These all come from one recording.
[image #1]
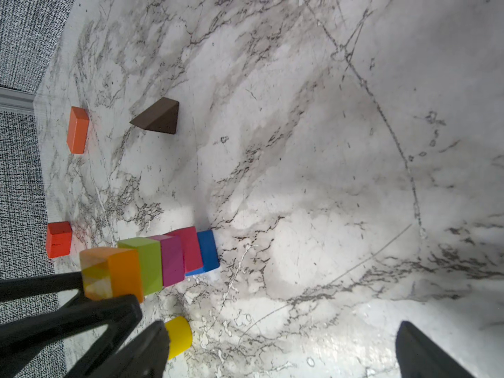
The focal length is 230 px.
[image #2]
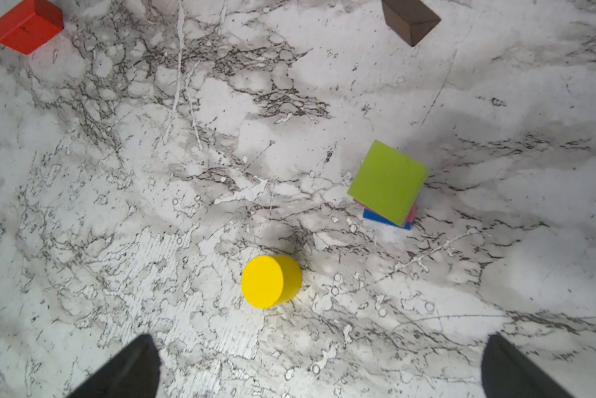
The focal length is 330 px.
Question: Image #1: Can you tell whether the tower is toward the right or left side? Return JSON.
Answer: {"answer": "left"}

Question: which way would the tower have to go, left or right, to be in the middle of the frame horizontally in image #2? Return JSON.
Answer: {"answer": "left"}

